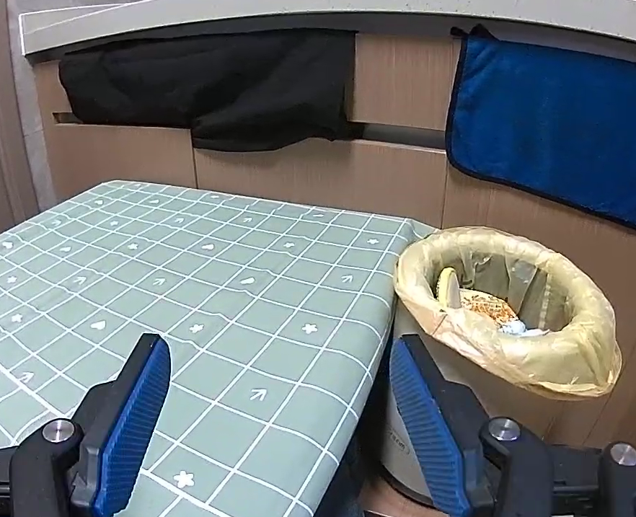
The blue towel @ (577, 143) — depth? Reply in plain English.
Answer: From where the picture was taken, the blue towel @ (577, 143) is about 48.9 cm away.
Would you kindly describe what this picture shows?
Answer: A gripper with blue-padded fingers is in front of a table with a green checked cover, beside a bin lined with a yellow bag, with black and blue cloths hanging on wooden cabinets behind.
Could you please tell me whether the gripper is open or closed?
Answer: The gripper is open.
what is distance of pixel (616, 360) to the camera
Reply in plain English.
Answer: The camera depth at pixel (616, 360) is 37.3 cm.
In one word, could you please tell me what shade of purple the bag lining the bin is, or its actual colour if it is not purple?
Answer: Yellow
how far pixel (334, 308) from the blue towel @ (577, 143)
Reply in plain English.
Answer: The straight-line distance between pixel (334, 308) and the blue towel @ (577, 143) is 37.6 cm.
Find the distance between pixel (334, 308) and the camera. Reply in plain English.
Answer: The z-distance from the camera to pixel (334, 308) is 45.0 cm.
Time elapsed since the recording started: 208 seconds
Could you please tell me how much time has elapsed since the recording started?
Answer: 208 seconds have elapsed since the recording started.
